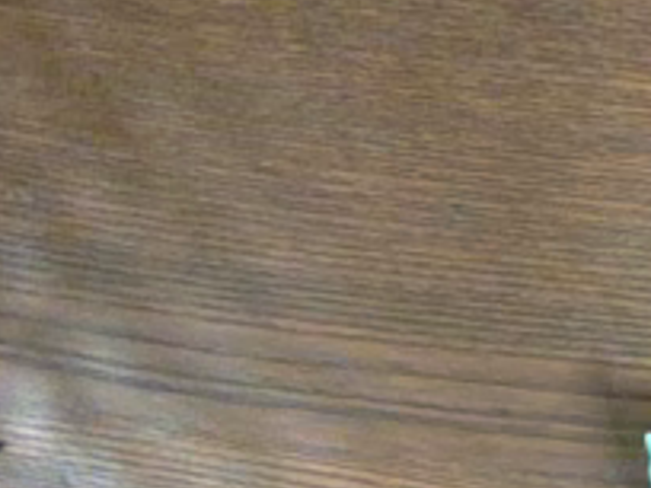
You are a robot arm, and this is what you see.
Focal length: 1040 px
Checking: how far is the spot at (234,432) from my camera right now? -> Approximately 273 mm.
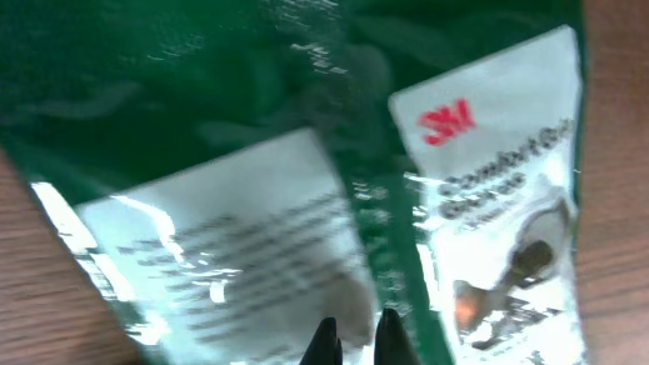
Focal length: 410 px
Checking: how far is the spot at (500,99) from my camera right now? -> Approximately 102 mm.
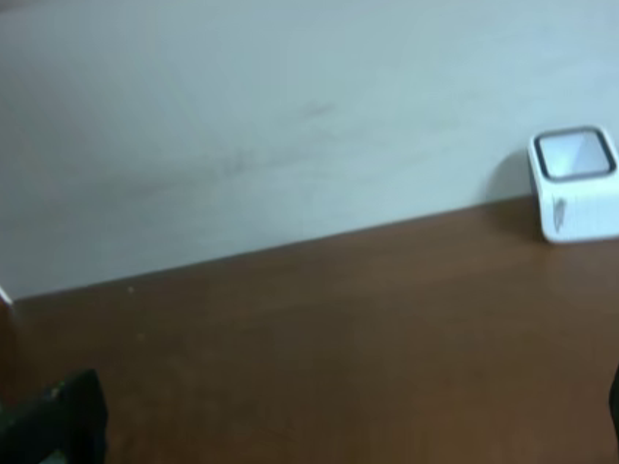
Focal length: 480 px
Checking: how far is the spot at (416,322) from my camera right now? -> Approximately 444 mm.
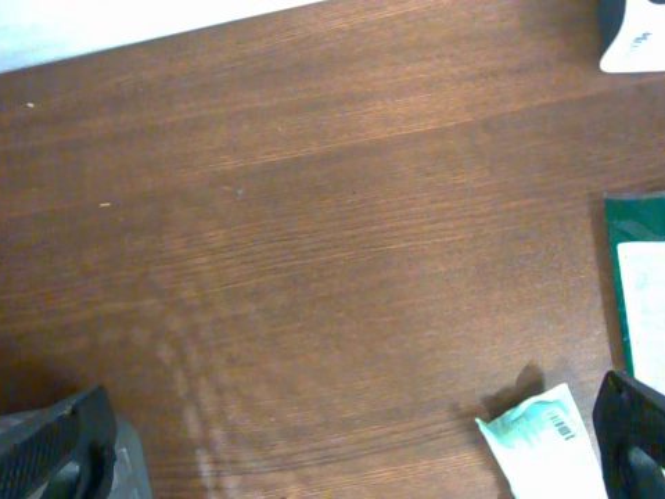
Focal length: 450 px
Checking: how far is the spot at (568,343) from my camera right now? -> Approximately 374 mm.
